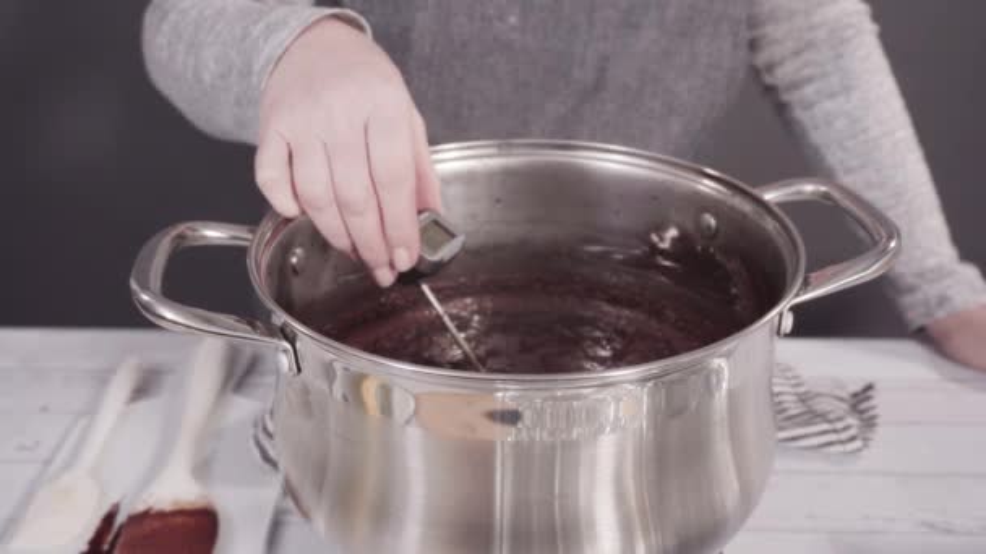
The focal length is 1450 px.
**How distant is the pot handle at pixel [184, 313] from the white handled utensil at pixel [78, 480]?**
20.4 cm

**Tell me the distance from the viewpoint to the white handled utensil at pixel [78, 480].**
76.9 cm

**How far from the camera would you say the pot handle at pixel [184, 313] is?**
61.1 cm

